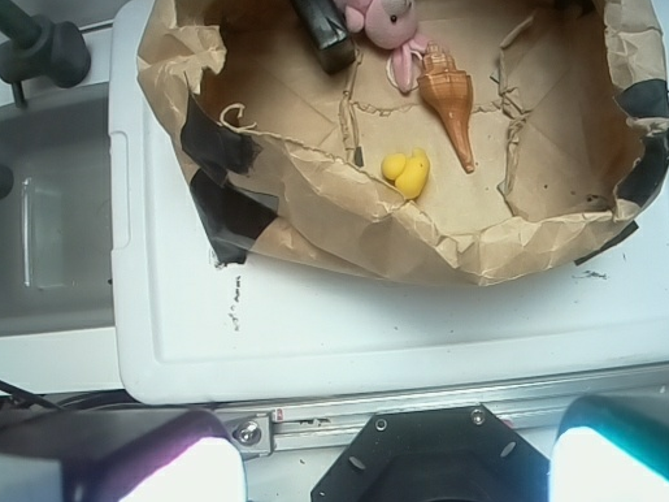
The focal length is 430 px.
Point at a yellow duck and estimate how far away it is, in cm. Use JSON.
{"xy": [405, 171], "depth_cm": 27.3}
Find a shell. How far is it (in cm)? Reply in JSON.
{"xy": [446, 86], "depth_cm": 26.8}
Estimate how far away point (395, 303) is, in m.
0.282
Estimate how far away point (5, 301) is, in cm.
29.1
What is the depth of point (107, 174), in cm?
29.5
